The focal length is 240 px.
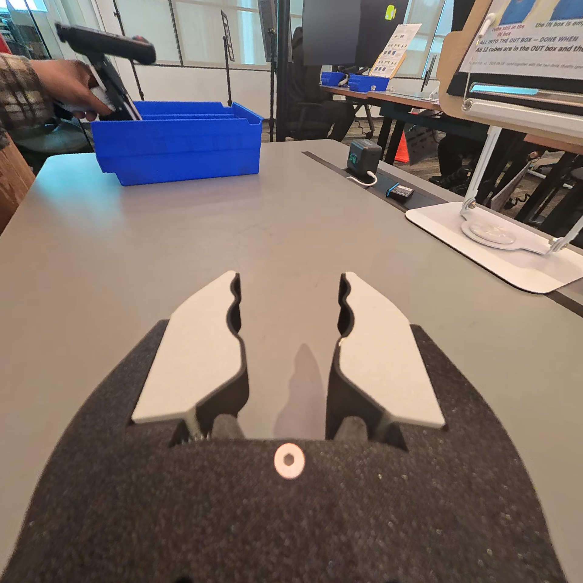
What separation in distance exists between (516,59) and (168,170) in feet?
1.705

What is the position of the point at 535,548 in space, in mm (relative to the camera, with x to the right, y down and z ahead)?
(42, 44, 42)

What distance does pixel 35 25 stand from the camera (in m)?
2.791

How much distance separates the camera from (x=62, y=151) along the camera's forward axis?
5.308 feet

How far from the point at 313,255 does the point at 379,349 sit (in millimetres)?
255

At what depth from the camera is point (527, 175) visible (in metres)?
3.144

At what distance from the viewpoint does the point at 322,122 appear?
231.2 cm

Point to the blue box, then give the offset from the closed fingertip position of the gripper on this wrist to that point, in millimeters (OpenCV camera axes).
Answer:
(179, 148), offset (-200, -247, 295)

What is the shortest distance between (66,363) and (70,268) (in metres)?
0.139

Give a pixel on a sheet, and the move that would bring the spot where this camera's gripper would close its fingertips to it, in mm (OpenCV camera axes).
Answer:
(520, 47), offset (257, -264, 130)

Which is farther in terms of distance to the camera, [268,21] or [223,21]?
[223,21]

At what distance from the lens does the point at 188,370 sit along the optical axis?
2.83 inches

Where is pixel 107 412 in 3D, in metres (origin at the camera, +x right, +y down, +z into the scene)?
(-0.045, 0.030, 0.061)

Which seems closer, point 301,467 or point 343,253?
point 301,467

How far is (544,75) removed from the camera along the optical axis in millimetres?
260

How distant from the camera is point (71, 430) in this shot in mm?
57

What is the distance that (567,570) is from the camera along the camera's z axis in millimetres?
130

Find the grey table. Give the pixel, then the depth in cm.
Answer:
(220, 240), 34.1 cm

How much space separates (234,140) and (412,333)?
19.98 inches

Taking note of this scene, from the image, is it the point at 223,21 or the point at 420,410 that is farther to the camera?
the point at 223,21
